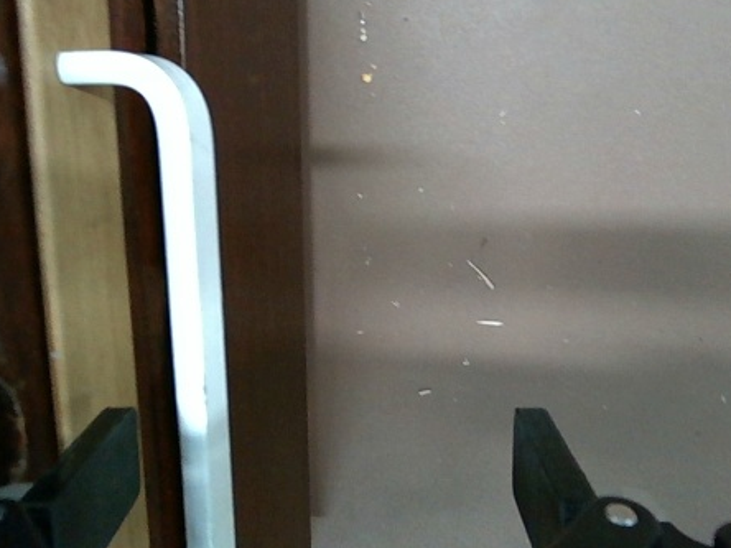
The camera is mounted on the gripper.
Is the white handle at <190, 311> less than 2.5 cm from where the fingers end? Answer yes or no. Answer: No
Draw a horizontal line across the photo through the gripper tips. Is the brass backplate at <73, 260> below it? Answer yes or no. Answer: No
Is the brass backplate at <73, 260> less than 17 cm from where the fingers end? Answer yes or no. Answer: Yes
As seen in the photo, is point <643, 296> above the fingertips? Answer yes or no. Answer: Yes
